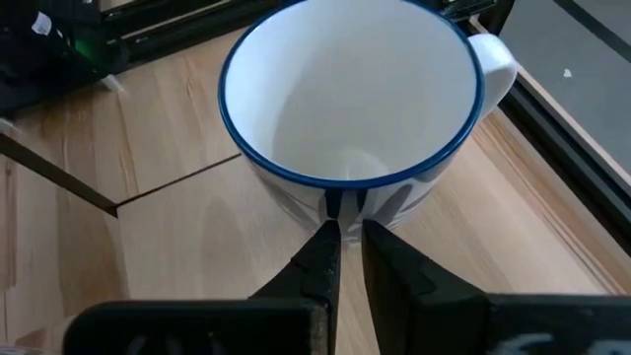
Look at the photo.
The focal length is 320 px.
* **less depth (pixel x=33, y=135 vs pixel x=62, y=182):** pixel x=62, y=182
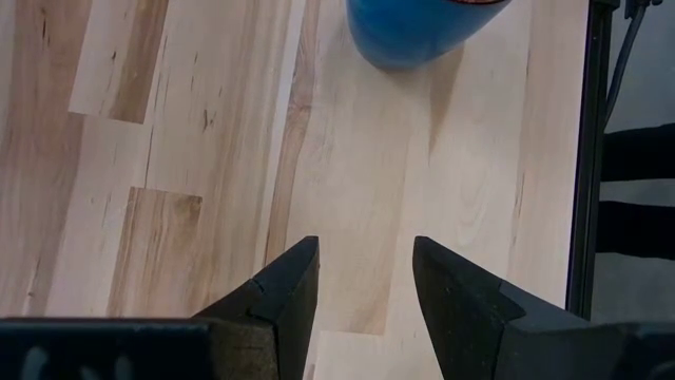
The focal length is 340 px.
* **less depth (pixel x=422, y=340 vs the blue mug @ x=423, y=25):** the blue mug @ x=423, y=25
